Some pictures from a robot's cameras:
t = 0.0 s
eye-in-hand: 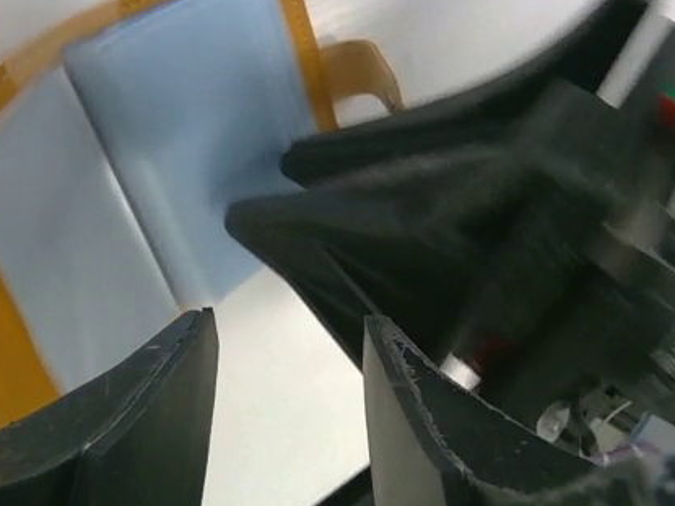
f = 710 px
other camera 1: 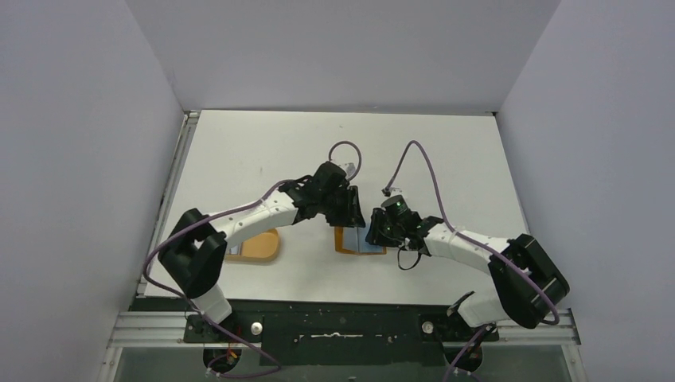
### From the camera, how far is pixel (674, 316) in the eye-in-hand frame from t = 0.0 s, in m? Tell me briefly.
Maybe 0.150 m.

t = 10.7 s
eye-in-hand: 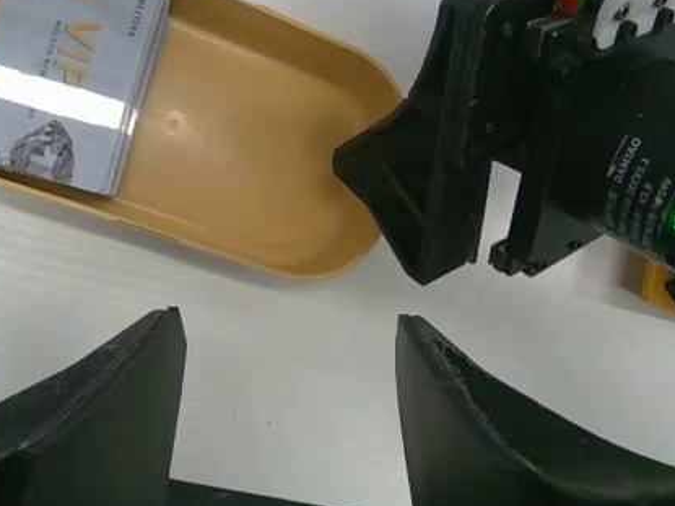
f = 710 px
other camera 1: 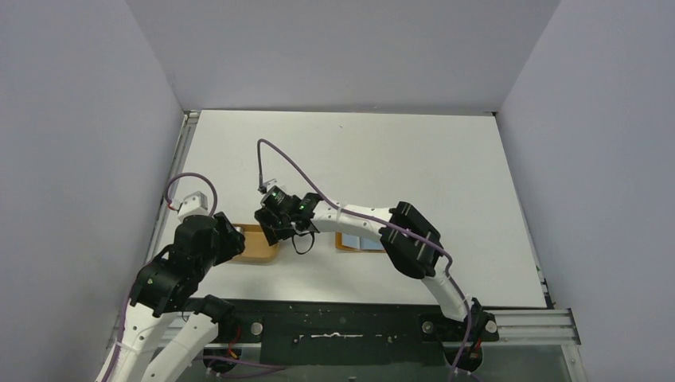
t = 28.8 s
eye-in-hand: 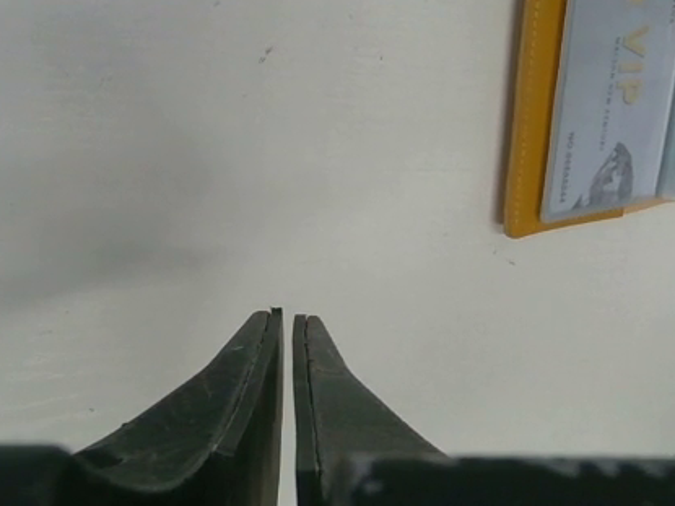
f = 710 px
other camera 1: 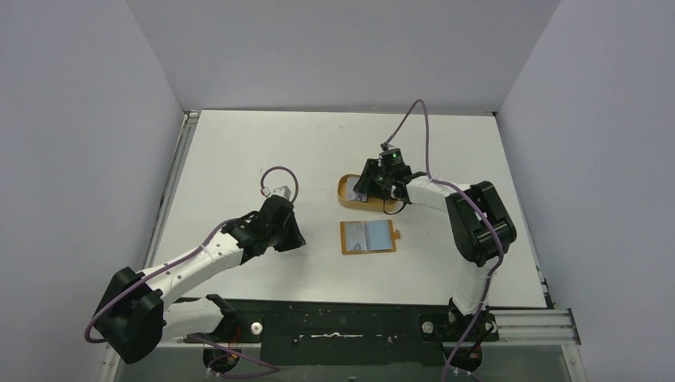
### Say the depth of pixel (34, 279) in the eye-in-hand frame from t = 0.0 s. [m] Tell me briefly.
Its depth is about 0.173 m.

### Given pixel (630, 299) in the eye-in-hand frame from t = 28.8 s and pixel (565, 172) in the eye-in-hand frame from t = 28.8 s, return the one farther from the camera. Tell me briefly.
Pixel (630, 299) in the eye-in-hand frame from t = 28.8 s is farther.

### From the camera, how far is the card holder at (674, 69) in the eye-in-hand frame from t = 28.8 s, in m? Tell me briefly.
Roughly 0.254 m.

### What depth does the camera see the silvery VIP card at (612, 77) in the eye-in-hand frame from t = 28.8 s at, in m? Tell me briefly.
Estimated at 0.240 m.

